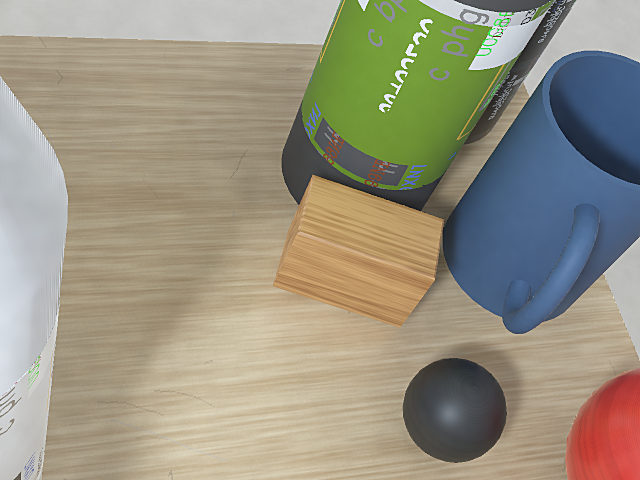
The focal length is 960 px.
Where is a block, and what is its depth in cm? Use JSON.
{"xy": [359, 252], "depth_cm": 39.8}
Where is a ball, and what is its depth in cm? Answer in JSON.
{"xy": [454, 410], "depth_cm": 37.7}
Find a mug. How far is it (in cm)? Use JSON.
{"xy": [553, 194], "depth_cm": 38.9}
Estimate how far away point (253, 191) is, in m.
0.458
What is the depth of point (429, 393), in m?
0.383
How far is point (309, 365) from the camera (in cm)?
41.5
